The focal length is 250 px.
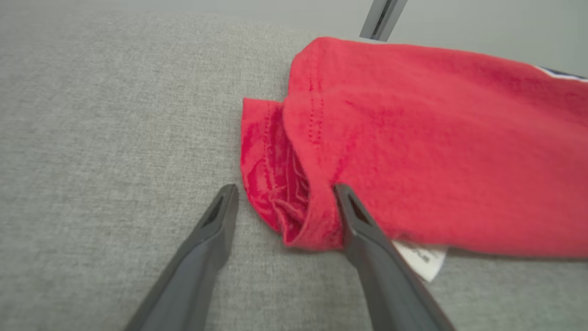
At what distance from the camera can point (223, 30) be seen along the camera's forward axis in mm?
206

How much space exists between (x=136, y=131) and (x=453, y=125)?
150 mm

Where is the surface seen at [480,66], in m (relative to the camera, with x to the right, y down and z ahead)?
(0.114, -0.061, 0.152)

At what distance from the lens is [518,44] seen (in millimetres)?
573

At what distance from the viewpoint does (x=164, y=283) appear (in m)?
0.061

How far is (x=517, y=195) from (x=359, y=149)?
73 millimetres

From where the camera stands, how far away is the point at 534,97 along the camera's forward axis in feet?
0.475

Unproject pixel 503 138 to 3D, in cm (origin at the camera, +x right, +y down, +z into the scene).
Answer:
(10.2, -1.3, 12.0)

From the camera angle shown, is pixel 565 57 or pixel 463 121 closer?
pixel 463 121

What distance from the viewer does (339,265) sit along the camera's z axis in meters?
0.092

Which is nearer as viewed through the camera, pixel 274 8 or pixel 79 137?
pixel 79 137

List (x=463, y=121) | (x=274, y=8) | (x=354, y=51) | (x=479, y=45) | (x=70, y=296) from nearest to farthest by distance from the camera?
(x=70, y=296)
(x=463, y=121)
(x=354, y=51)
(x=274, y=8)
(x=479, y=45)

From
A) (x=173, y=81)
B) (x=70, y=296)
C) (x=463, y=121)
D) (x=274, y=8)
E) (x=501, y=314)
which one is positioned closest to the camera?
(x=70, y=296)

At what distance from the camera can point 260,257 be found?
0.089 metres

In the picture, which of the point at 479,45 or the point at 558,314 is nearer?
the point at 558,314

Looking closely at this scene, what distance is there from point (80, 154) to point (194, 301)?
85 mm

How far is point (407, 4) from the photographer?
51.0 cm

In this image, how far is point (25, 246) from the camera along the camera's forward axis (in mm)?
76

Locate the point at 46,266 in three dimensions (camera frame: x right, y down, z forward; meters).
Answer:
(-0.078, 0.032, 0.074)

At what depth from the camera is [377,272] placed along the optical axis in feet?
0.220

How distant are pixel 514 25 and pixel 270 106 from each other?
705 millimetres

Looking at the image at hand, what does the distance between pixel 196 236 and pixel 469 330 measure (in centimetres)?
10.0

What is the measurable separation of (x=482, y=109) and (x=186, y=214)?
156mm
